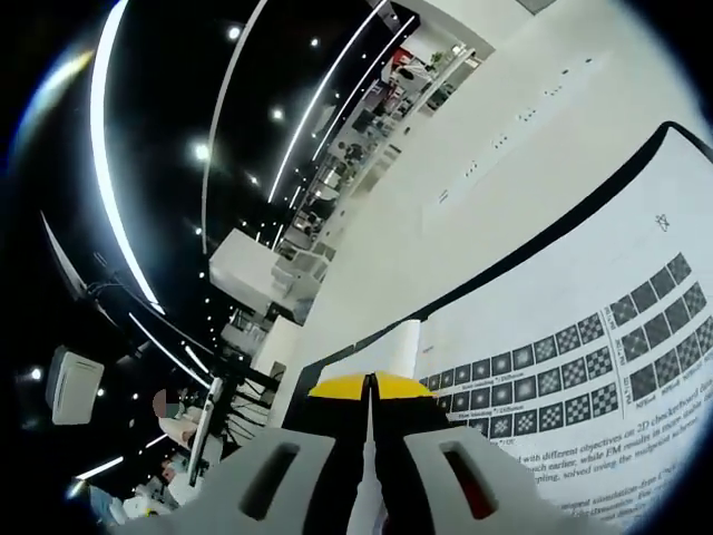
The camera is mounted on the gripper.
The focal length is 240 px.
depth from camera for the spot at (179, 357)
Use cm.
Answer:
34.5cm.
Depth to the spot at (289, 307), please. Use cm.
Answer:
404.5cm.
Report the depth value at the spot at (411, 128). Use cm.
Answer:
175.1cm.
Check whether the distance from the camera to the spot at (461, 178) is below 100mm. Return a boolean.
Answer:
False
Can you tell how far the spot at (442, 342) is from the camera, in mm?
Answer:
105mm.
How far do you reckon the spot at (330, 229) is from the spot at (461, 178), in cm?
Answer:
256.4cm.
